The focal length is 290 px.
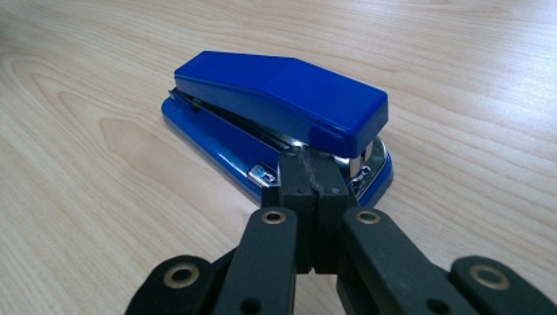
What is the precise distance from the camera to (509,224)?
4.65 inches

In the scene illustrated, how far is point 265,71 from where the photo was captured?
0.12 meters

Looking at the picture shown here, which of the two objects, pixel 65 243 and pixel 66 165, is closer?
pixel 65 243

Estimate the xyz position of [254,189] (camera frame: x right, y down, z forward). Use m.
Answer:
(-0.010, 0.014, 0.126)

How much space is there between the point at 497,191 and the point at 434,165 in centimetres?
2.7

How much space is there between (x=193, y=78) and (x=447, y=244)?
0.14m

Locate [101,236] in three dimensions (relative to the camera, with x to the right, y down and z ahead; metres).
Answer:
(-0.087, 0.039, 0.143)

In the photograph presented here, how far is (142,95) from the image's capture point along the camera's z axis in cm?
20.4

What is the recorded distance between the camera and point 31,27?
0.980 ft

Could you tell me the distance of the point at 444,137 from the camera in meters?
0.15

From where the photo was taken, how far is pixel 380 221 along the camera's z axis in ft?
0.23

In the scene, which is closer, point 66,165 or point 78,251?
point 78,251

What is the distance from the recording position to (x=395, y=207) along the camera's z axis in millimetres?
127

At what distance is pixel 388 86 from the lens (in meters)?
0.18

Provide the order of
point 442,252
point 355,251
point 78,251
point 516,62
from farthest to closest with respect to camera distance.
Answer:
point 516,62 → point 78,251 → point 442,252 → point 355,251

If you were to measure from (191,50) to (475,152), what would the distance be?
0.20 m

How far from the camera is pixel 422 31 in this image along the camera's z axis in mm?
203

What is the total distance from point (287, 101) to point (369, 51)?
12.9 centimetres

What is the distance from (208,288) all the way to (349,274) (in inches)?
1.39

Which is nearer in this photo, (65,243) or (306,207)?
(306,207)

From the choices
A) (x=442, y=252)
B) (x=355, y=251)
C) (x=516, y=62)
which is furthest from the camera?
(x=516, y=62)

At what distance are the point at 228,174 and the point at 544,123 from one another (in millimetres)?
161

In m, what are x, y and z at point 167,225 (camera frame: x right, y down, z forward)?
(-0.054, 0.033, 0.141)
